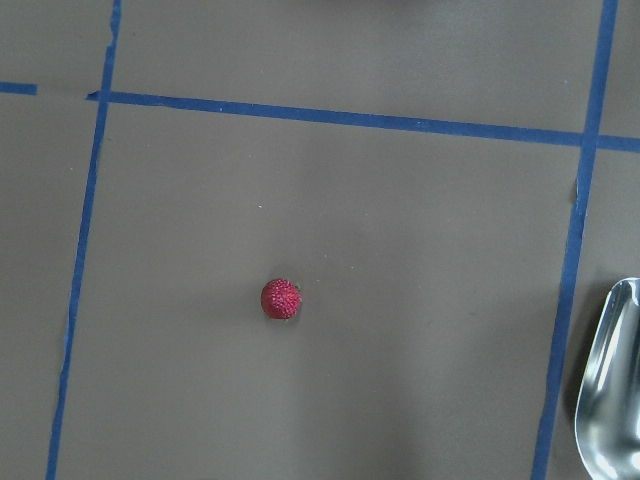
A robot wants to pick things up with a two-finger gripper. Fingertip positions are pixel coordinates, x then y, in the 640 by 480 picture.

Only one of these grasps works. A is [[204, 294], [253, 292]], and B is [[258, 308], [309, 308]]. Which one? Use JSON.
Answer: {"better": "B", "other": "misses"}

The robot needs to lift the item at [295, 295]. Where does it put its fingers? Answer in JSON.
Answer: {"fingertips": [[272, 266], [295, 329]]}

